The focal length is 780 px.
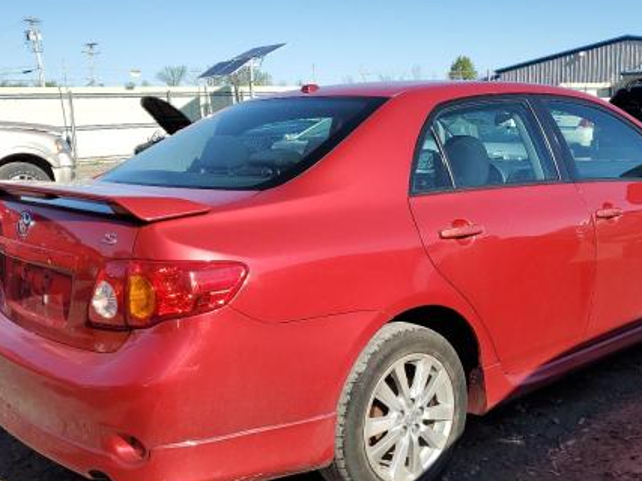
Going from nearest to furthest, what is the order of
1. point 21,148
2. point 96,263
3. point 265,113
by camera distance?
point 96,263 → point 265,113 → point 21,148

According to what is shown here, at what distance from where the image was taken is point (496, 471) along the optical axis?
3.31m

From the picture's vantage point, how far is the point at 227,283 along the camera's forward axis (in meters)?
2.47

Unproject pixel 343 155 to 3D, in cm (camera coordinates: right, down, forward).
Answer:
(9, -32, 295)

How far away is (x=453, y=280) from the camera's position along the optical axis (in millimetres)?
3031

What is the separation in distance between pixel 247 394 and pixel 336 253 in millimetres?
571

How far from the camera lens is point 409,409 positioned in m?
3.02

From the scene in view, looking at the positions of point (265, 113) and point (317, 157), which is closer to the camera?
point (317, 157)

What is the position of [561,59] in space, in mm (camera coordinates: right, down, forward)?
(12533, -9424, 40476)

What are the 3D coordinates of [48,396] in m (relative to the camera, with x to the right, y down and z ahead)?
(-0.93, 0.53, 2.68)

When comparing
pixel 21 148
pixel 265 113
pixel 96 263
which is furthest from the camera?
pixel 21 148

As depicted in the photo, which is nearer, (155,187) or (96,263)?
(96,263)

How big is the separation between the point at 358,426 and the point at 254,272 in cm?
73

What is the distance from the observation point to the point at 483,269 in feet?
10.3

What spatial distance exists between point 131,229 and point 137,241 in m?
0.06

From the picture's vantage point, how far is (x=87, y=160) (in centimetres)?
2077

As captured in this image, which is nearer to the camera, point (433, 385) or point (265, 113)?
point (433, 385)

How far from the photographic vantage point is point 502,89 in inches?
144

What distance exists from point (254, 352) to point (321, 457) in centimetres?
51

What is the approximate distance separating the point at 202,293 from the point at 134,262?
0.23 metres

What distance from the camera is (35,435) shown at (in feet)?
9.16

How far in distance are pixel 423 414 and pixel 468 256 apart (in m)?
0.66

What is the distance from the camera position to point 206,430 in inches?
98.0
